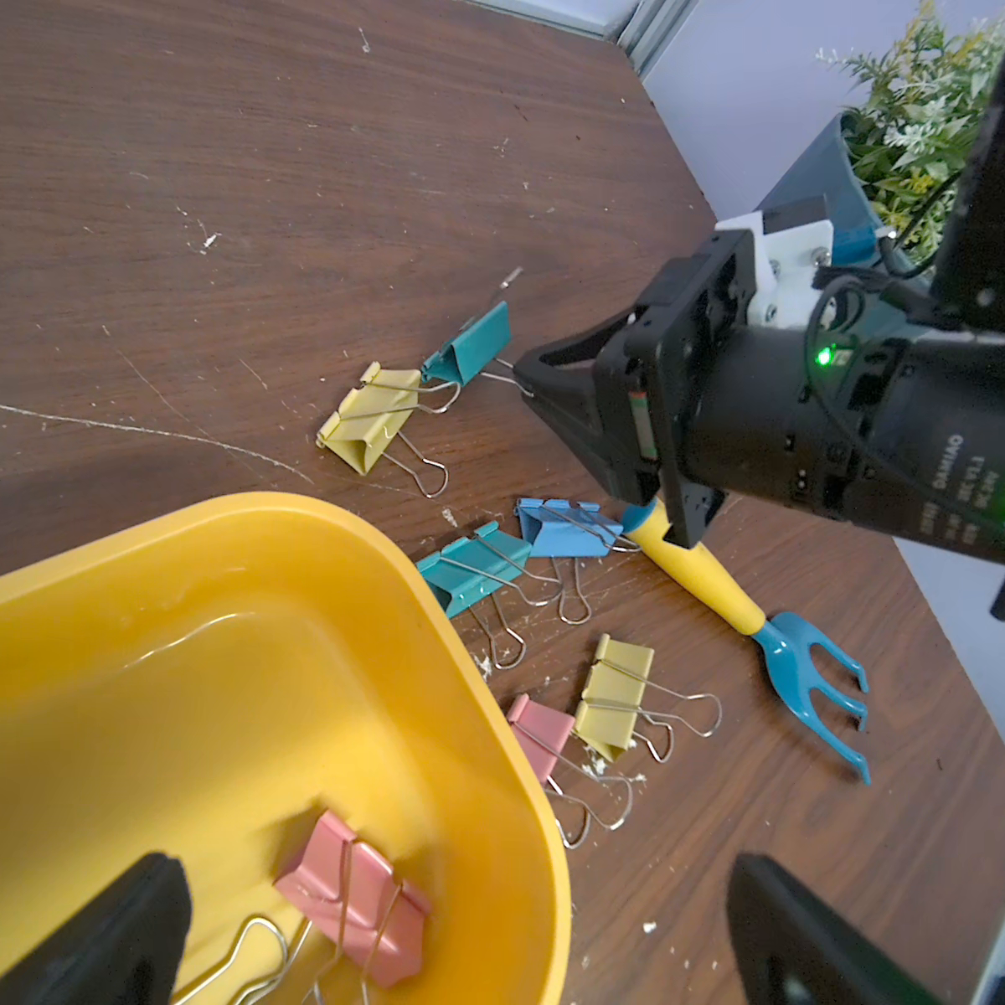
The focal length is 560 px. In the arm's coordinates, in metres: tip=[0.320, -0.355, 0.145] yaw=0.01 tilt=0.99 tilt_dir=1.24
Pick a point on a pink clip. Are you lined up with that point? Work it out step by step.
Pink clip: at (349, 897)
Spot straight below the gripper: (290, 841)
Gap right in the image ≈ 0.019 m
Gap up in the image ≈ -0.015 m
Image right, in the arm's axes = (cos(yaw), sin(yaw)) = (cos(0.01), sin(0.01)) = (1.000, 0.010)
Image up, in the arm's axes = (-sin(yaw), cos(yaw)) = (-0.010, 1.000)
Move = gap right × image right + gap up × image up = 0.019 × (1.000, 0.010) + (-0.015) × (-0.010, 1.000) = (0.019, -0.015) m
New position = tip + move = (0.320, -0.355) + (0.019, -0.015) = (0.339, -0.370) m
Length of the move = √(0.019² + (-0.015)²) = 0.024 m
Lined up (within 0.02 m)? 0.024 ≥ 0.02, so no
